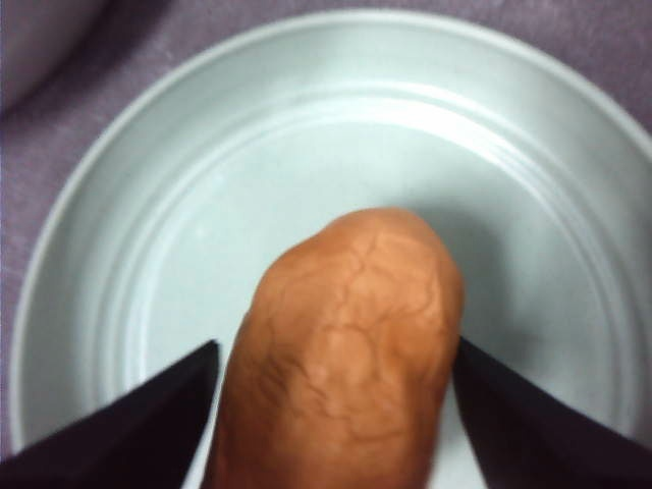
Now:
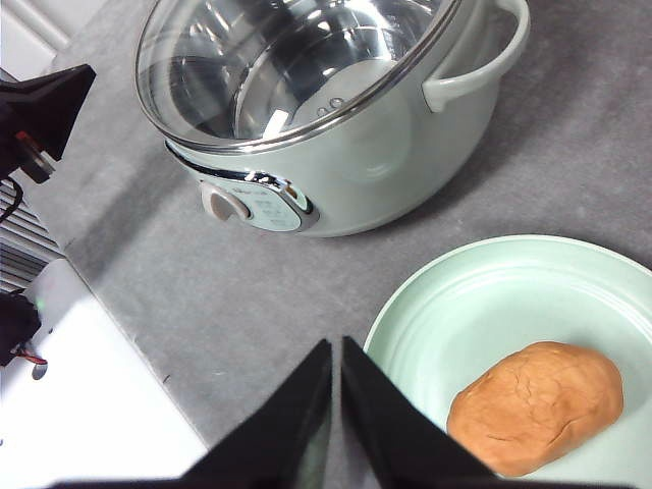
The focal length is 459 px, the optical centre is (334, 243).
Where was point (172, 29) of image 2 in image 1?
out of view
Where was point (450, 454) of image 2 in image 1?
on the gripper
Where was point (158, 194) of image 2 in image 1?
out of view
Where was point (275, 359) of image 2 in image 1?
out of view
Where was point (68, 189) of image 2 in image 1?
out of view
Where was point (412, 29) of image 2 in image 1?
out of view
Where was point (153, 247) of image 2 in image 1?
out of view
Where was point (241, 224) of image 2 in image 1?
out of view
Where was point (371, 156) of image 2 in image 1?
out of view
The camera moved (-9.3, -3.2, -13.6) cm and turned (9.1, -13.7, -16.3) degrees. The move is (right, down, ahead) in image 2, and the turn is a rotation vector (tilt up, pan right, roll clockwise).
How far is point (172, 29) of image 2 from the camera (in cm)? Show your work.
In image 1: out of view, so can't triangulate
Depth by eye ≈ 35.7 cm
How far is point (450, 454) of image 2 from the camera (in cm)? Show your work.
In image 1: it moves with the camera, so can't triangulate
Depth by eye ≈ 7.2 cm
